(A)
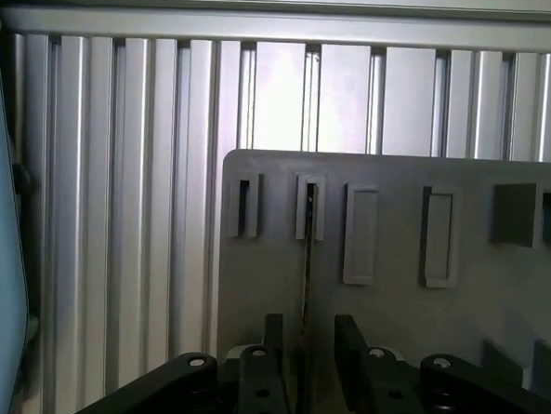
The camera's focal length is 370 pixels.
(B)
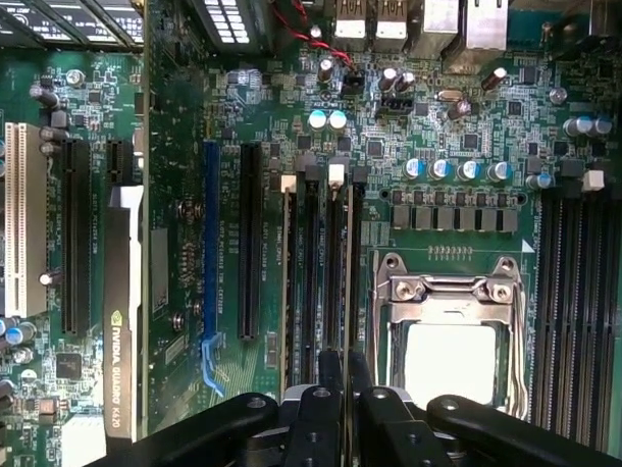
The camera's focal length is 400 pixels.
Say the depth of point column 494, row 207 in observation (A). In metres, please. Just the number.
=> 0.212
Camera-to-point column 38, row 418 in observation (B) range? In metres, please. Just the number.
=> 0.191
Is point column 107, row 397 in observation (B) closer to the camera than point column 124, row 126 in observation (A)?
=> yep
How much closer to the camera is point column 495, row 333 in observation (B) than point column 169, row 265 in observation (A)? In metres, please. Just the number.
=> 0.041
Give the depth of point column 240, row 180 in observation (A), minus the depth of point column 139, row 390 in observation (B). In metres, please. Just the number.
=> 0.075
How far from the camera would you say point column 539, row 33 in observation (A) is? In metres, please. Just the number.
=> 0.220
